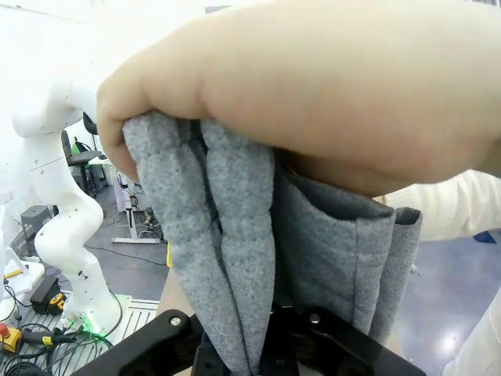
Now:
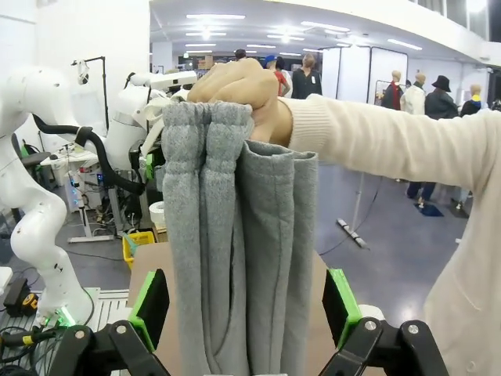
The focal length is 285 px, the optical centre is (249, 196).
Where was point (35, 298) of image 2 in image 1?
[63, 298]
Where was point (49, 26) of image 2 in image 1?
[104, 27]
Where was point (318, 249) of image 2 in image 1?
hidden
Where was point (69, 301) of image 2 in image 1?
[95, 308]
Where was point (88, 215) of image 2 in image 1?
[136, 216]
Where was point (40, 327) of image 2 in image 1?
[62, 330]
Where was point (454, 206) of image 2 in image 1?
out of view
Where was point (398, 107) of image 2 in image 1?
hidden
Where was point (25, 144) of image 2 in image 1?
[76, 142]
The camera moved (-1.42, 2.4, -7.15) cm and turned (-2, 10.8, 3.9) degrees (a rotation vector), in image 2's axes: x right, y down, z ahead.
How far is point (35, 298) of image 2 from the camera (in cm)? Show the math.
In image 1: (63, 298)
Lens distortion: too large to triangulate
Depth ≈ 74.1 cm
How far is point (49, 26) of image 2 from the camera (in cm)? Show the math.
In image 1: (104, 27)
Lens distortion: too large to triangulate
Depth ≈ 268.0 cm
